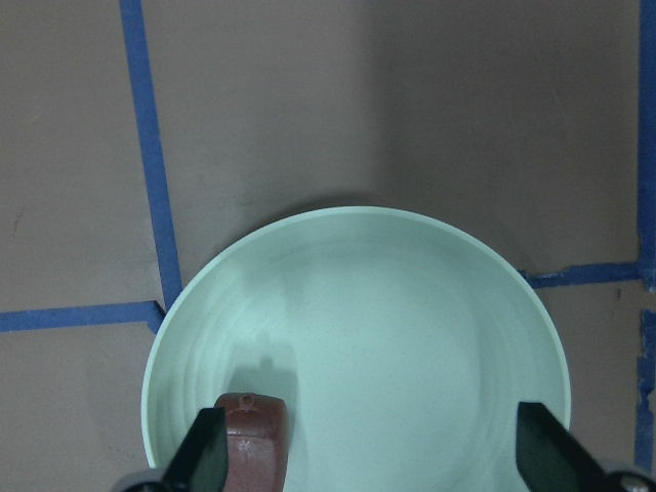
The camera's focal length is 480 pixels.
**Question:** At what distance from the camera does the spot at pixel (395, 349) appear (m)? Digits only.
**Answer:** 0.237

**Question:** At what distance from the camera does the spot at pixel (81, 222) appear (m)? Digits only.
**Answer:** 0.229

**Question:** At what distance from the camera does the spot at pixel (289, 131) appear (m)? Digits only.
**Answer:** 0.225

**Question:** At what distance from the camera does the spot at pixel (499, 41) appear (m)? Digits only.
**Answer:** 0.220

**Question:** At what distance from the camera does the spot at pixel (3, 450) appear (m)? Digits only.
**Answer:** 0.247

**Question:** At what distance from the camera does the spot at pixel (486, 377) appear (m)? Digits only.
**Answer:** 0.240

